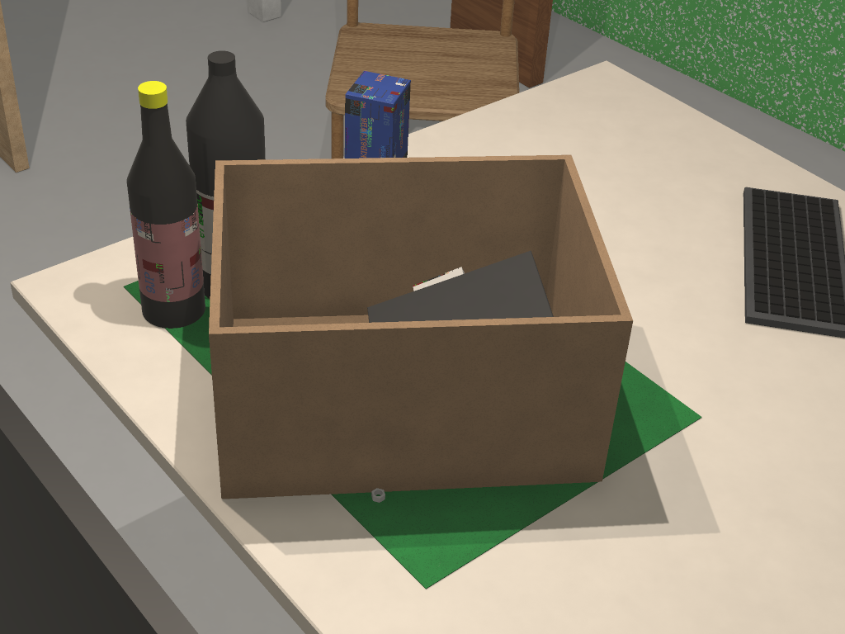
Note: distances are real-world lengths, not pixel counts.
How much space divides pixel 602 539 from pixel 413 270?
40.7 cm

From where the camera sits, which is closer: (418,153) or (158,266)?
(158,266)

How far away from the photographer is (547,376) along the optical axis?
4.068ft

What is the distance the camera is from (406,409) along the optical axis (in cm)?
124.8

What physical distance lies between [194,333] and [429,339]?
415 mm

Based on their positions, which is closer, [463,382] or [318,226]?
[463,382]

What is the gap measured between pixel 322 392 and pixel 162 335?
0.35m

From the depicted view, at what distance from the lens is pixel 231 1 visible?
13.952ft

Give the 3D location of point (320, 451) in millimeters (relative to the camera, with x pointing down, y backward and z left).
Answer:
(135, -1272, 102)

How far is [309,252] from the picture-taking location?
4.833 ft

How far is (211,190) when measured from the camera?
144.9 centimetres

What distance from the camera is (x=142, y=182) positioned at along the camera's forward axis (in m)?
1.39

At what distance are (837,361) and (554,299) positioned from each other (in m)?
0.35

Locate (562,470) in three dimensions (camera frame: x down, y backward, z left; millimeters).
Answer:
(161, -1327, -147)

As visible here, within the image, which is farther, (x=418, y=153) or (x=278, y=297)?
(x=418, y=153)

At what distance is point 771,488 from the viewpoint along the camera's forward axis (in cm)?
135.0

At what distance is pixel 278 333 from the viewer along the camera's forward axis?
117.1 cm
